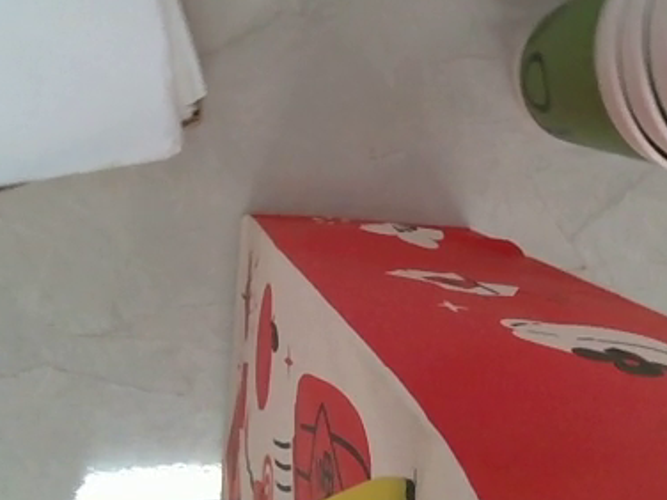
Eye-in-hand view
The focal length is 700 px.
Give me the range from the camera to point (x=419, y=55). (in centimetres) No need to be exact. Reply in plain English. The camera is 32 centimetres from point (x=419, y=55).
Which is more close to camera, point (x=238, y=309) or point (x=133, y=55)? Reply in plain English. The closer one is point (x=133, y=55).
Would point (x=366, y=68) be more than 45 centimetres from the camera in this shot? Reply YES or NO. NO
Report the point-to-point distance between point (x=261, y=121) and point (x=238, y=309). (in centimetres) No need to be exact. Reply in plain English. roughly 8 centimetres
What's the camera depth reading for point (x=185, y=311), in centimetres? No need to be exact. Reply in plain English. About 32 centimetres.
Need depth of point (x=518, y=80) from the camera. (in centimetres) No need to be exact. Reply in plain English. 32 centimetres or so.
